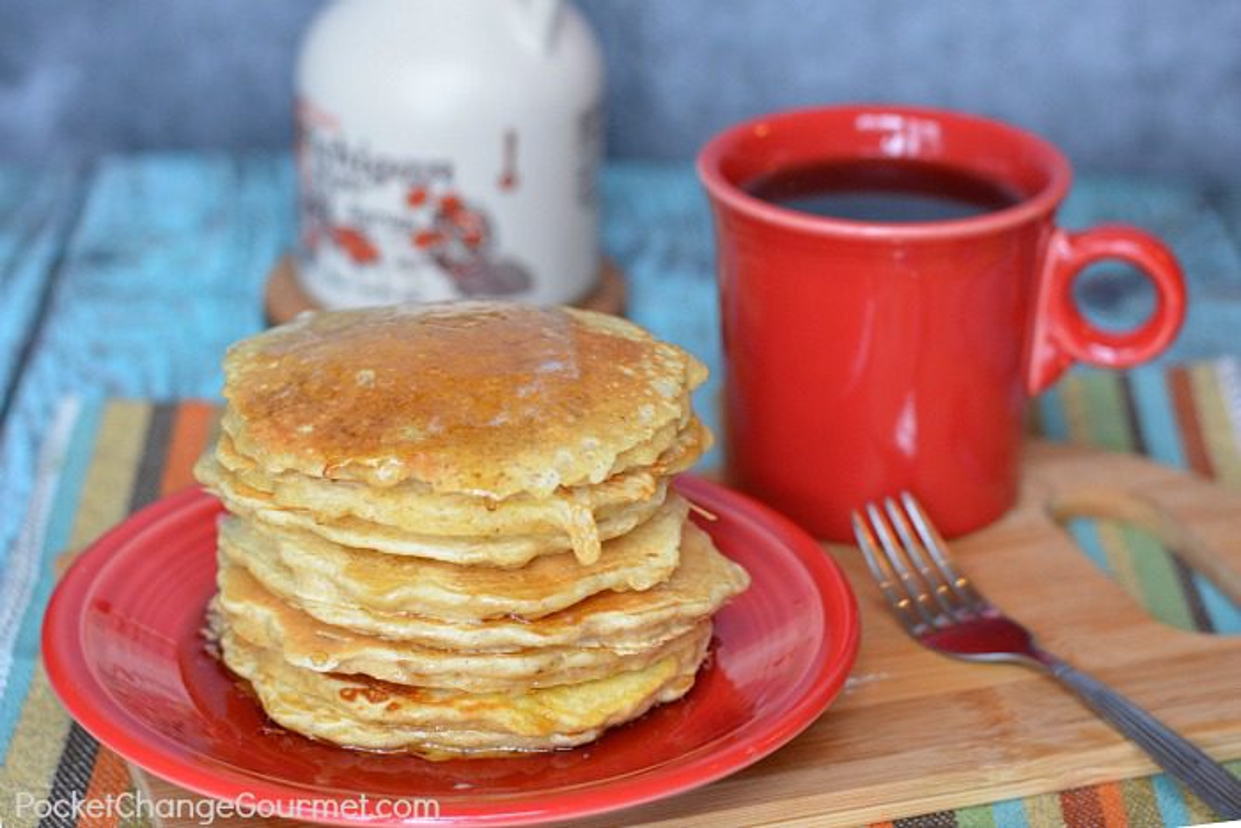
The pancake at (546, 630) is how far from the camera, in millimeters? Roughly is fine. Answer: About 531 mm.
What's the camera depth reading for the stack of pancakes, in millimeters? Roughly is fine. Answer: About 527 mm.
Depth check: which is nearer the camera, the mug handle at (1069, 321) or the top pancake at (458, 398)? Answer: The top pancake.
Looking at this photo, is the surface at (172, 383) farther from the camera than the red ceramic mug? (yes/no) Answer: Yes.
